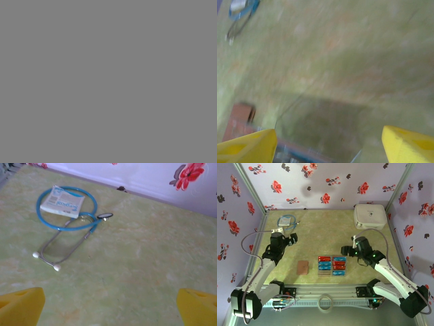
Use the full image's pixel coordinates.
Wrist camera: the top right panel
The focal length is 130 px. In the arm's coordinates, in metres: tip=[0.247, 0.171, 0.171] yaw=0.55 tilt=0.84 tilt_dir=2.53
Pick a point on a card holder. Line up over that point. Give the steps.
Card holder: at (239, 122)
Going straight down, the gripper lands at: (365, 128)
Error right in the picture ≈ -0.326 m
Error up in the picture ≈ 0.016 m
Picture right, in the arm's axes = (cos(yaw), sin(yaw)) = (cos(0.55), sin(0.55)) = (0.853, 0.523)
Picture up, in the arm's axes = (-sin(yaw), cos(yaw)) = (-0.523, 0.853)
Move = error right · picture right + error up · picture up = -0.326 · (0.853, 0.523) + 0.016 · (-0.523, 0.853) = (-0.286, -0.157) m
New position = tip + move = (0.247, 0.171) + (-0.286, -0.157) = (-0.039, 0.014) m
Distance to move = √((-0.286)² + (-0.157)²) = 0.326 m
Lined up already (within 0.02 m)? 0.326 ≥ 0.02, so no
